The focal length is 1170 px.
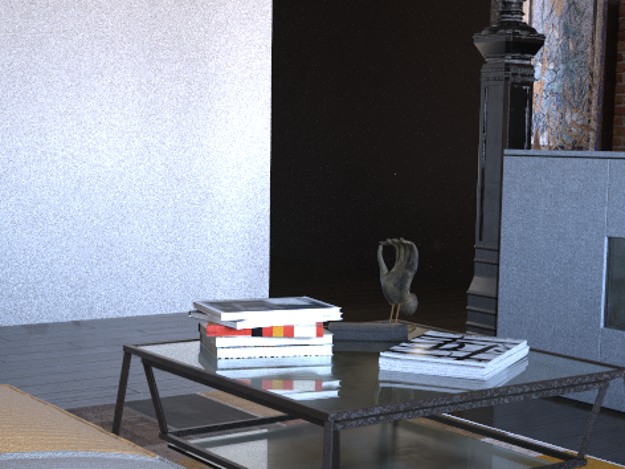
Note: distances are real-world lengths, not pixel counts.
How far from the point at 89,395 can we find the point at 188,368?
1.72 meters

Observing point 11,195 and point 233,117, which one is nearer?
point 11,195

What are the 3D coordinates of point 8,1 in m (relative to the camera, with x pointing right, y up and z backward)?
(-1.33, 1.01, -5.27)

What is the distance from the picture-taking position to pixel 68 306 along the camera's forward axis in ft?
18.1

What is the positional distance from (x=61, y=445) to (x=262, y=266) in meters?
4.35

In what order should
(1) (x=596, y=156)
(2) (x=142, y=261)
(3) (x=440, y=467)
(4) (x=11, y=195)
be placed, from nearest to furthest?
(3) (x=440, y=467), (1) (x=596, y=156), (4) (x=11, y=195), (2) (x=142, y=261)

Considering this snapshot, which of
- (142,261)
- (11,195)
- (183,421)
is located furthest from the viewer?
(142,261)

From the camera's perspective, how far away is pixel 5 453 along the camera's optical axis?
1649 mm

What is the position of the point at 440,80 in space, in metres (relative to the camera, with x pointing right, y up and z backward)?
(0.79, 0.94, -7.27)

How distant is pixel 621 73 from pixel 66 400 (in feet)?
16.0

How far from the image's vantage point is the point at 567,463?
232cm

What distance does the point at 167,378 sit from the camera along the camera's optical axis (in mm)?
4222

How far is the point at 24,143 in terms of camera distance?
536 centimetres

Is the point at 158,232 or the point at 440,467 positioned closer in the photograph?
the point at 440,467

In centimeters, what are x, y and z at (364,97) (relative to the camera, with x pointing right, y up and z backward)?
(35, 91, -790)

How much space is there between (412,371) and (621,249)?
166 cm

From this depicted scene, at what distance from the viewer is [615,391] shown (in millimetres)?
3734

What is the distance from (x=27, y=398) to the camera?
220 cm

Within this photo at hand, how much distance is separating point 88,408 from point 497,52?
1.98 metres

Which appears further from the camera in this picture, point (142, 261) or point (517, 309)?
point (142, 261)

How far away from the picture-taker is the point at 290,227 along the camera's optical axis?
342 inches

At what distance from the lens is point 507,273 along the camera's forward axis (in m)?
4.13

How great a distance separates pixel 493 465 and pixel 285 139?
646cm
